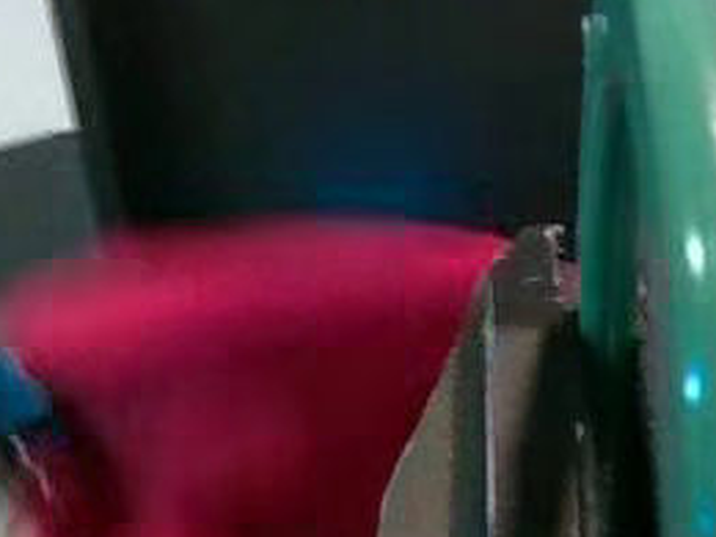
> From this vantage point, how far off is the surface at [508, 312], in cm?
Roughly 8.1cm.
> Depth reading at the surface at [667, 78], in cm?
Roughly 6.0cm from the viewpoint.
> So how far away from us is the hook located at [687, 378] in this picture, in cm?
It's roughly 5.6cm from the lens.
> Estimate the distance between the camera and the surface at [538, 367]. (Unit: cm)
Its depth is about 7.7cm.
